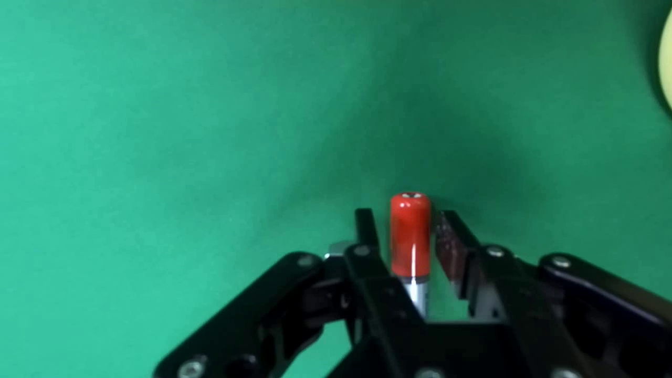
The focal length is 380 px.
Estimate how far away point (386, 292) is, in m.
0.097
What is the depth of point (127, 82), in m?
0.179
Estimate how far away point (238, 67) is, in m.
0.174
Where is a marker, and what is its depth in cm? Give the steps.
Position in the image: (410, 237)
Edges: (391, 254), (430, 255)
Size in pixels = √((430 - 391)² + (255 - 254)²) = 39 px
True size ≈ 1.7 cm
Depth = focal length × true size / size in pixels = 380 × 1.7 / 39 = 16.6 cm
